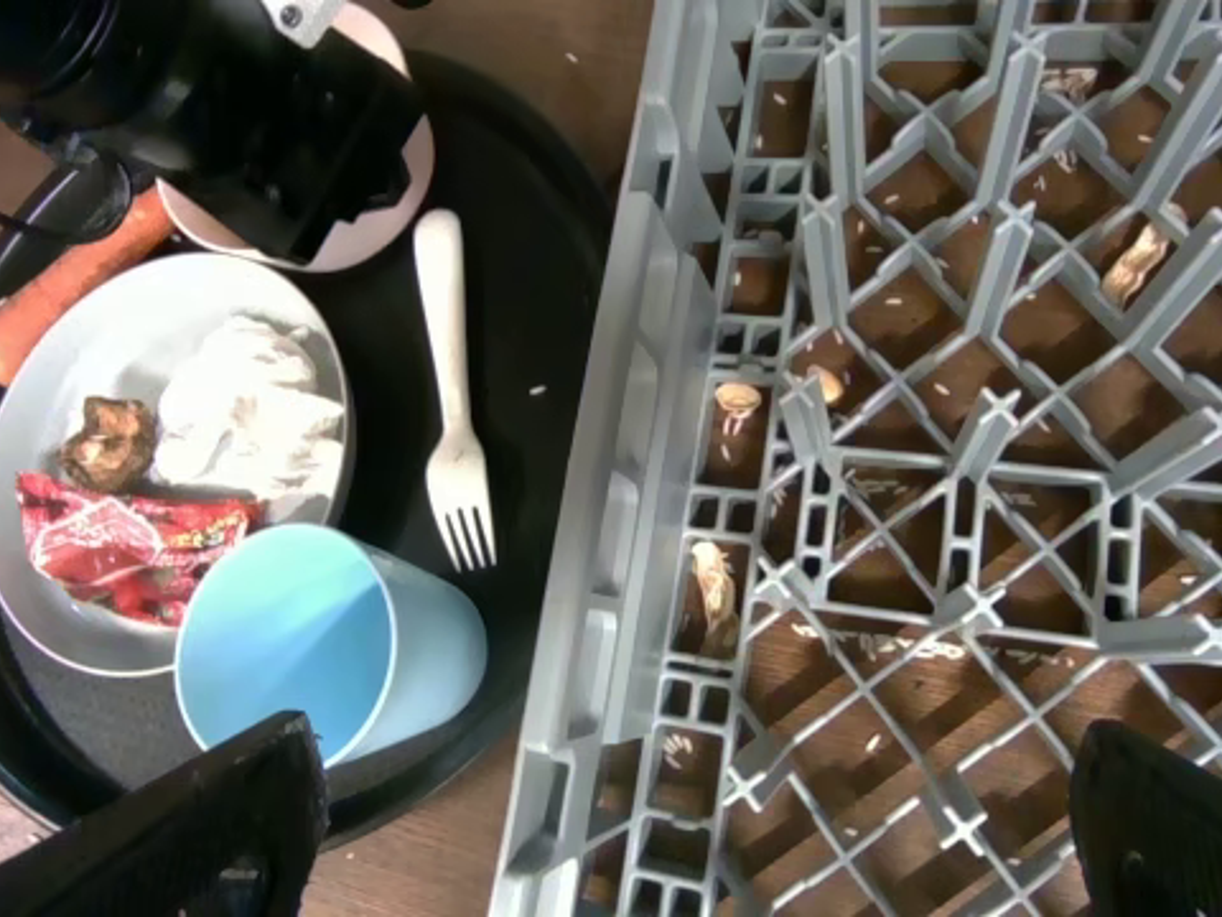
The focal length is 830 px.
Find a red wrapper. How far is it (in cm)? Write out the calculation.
Position in the image: (123, 548)
Edges: (124, 615), (138, 499)
Span in pixels = sqrt((138 - 124)^2 + (615 - 499)^2) = 117 px
True span: about 5.0 cm
Depth = focal length * true span / span in pixels = 830 * 5.0 / 117 = 35.5 cm
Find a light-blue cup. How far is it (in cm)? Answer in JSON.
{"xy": [332, 635], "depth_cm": 31.0}
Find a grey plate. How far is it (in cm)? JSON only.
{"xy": [136, 329], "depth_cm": 38.4}
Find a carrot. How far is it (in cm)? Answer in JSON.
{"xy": [11, 329], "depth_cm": 38.0}
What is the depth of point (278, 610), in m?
0.285
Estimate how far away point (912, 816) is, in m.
0.278
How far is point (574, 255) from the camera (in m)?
0.353
